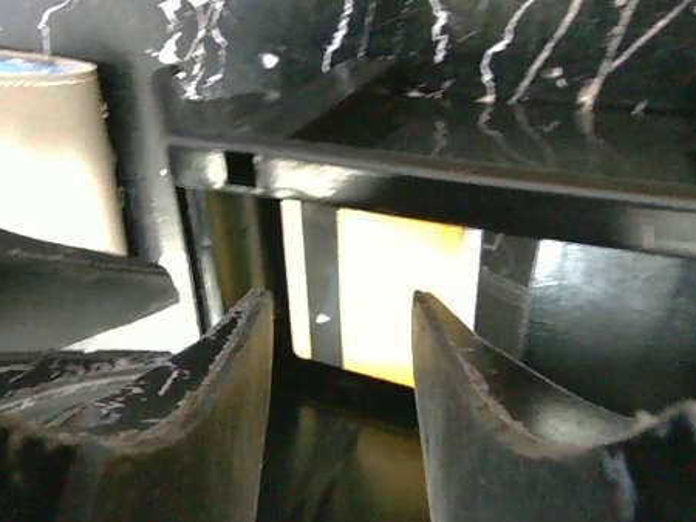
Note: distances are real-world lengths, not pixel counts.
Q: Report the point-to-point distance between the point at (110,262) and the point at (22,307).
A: 2 centimetres
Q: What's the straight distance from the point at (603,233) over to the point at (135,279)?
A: 12 centimetres
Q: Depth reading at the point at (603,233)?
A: 9 centimetres
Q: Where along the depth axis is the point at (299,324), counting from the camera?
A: 20 centimetres
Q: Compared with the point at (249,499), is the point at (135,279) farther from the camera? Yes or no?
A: yes
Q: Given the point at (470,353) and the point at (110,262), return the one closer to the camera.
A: the point at (470,353)
